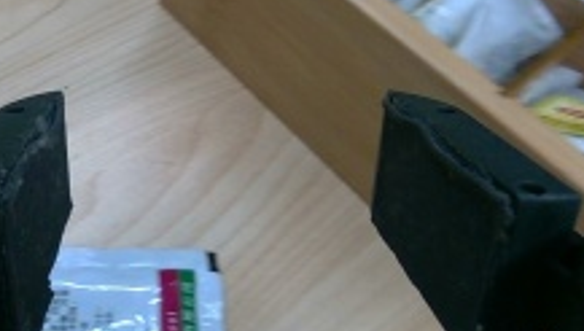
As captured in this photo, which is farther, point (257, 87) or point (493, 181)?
point (257, 87)

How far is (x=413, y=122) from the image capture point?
84 millimetres

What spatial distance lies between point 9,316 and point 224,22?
0.206 m

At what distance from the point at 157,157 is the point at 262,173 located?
0.142 ft

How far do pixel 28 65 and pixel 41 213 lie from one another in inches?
7.40

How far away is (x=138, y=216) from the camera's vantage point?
0.215 meters

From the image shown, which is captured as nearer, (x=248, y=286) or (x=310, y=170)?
(x=248, y=286)

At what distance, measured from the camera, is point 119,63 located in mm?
252

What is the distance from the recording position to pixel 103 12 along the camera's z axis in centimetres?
26.7

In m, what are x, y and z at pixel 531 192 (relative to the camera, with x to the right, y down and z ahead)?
(0.024, 0.003, 0.066)

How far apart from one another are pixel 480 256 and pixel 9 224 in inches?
2.09

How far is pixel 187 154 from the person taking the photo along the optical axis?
235 mm

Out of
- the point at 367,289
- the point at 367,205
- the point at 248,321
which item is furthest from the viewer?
the point at 367,205

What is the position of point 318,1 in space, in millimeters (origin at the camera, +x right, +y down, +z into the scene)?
(9, -58, 212)

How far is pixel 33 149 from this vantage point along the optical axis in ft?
0.237

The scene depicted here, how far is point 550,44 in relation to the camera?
0.240 meters

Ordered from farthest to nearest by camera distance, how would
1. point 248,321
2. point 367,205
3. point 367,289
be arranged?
point 367,205, point 367,289, point 248,321

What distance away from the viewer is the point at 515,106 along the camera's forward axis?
0.192m

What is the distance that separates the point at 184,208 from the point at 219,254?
0.023m

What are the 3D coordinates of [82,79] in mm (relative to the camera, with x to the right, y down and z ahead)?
(-91, -37, 241)

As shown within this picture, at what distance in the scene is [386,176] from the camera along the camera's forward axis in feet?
0.293

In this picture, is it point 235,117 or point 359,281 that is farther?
point 235,117

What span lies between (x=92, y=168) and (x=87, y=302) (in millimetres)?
57
